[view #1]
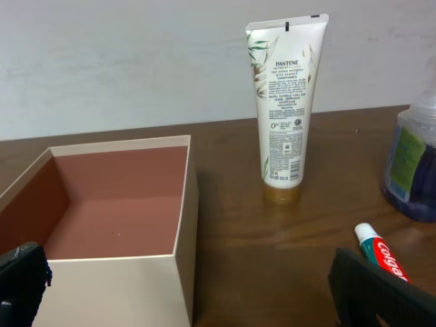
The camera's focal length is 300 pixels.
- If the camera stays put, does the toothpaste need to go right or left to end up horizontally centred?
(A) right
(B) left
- B
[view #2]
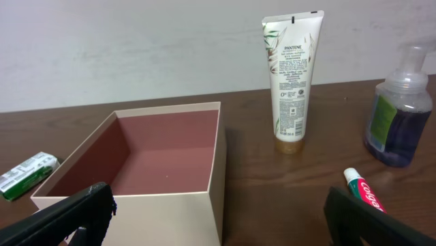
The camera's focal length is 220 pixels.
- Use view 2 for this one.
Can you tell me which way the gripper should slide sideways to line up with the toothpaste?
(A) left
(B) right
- A
